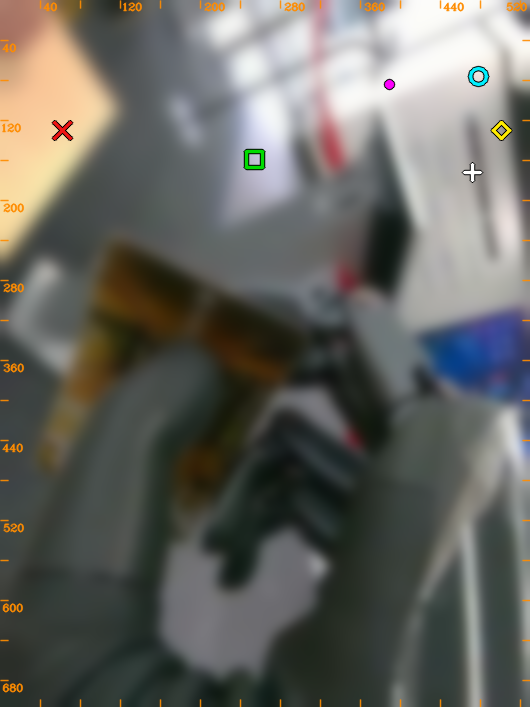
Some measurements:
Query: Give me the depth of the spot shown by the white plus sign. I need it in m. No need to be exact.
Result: I'd say 4.3 m.
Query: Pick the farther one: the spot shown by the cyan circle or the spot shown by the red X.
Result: The farther one is the spot shown by the cyan circle.
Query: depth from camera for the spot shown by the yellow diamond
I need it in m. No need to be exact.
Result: It's about 4.1 m away.
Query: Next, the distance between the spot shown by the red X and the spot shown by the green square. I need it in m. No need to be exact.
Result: They're about 3.3 m apart.
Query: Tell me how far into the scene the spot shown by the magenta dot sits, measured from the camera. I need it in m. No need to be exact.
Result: Approximately 4.0 m.
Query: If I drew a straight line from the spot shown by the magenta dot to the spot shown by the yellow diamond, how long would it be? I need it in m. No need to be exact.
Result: Around 1.1 m.
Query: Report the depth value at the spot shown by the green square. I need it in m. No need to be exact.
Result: It's about 3.5 m away.
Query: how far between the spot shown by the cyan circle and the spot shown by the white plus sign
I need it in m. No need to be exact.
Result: 0.8 m
